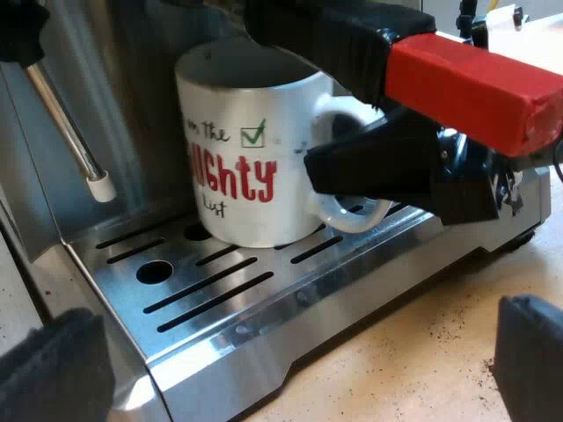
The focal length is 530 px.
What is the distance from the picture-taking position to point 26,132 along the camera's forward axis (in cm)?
27.1

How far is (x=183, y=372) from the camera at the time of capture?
233 millimetres

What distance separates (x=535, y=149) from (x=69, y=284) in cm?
23.4

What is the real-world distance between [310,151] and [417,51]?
120 millimetres

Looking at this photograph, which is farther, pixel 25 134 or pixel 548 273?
pixel 548 273

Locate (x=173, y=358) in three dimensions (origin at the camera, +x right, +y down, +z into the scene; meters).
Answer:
(-0.051, 0.059, 0.236)

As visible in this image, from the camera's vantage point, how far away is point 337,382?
28.7 cm

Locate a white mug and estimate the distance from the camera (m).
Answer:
(246, 167), 0.257 m

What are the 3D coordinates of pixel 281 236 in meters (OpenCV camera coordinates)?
(-0.004, 0.007, 0.288)

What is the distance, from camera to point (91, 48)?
0.269 m

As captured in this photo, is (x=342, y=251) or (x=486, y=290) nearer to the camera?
(x=342, y=251)

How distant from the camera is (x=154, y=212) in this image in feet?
1.058

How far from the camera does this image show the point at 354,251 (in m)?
0.289

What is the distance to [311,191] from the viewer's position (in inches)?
11.14

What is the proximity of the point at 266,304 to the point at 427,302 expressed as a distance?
12.2 centimetres

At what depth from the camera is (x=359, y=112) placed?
0.255 m

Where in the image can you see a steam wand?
[66, 123]

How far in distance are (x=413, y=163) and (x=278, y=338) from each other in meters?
0.104

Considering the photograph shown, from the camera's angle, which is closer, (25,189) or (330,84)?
(330,84)

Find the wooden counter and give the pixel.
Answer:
[422, 352]
